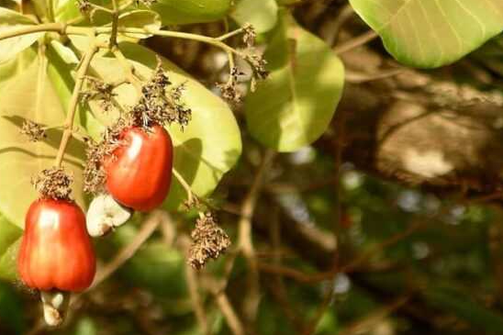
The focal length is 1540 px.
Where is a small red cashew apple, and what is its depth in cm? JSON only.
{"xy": [56, 253], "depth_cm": 98.3}
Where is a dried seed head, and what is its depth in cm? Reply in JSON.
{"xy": [206, 240], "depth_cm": 102.2}
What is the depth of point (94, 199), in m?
1.036
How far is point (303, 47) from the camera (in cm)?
117.8
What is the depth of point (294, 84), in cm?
116.3
